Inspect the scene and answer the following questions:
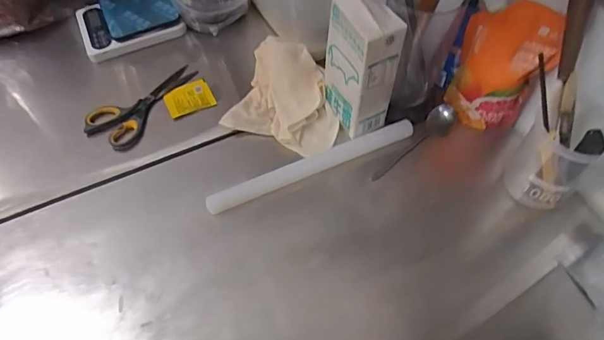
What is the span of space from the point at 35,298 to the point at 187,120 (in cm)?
32.2

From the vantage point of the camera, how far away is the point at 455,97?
28.03 inches

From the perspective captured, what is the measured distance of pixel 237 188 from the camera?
2.085 feet

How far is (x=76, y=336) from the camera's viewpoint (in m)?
0.55

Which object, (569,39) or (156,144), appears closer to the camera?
(569,39)

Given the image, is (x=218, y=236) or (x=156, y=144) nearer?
(x=218, y=236)

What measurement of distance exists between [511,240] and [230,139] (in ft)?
1.53

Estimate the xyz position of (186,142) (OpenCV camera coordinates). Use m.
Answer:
(-0.177, -0.042, 0.704)

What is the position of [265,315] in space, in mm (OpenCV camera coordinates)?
(-45, 177, 557)

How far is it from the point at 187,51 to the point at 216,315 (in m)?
0.50

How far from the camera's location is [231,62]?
2.804 feet

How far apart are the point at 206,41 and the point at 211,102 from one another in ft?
0.47

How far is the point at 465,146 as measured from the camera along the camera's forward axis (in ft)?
2.42

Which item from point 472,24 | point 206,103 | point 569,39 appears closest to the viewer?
point 569,39

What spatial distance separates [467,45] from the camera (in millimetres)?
644

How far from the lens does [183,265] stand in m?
0.60

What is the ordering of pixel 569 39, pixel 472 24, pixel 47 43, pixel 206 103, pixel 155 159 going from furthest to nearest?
pixel 47 43 → pixel 206 103 → pixel 155 159 → pixel 472 24 → pixel 569 39

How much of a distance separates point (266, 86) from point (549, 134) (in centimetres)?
40.7

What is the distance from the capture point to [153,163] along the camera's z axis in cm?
68.1

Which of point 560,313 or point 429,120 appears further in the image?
point 560,313

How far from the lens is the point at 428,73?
0.68 m

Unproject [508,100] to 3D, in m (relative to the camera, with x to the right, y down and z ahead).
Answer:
(0.297, -0.100, 0.659)

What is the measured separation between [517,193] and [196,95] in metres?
0.51
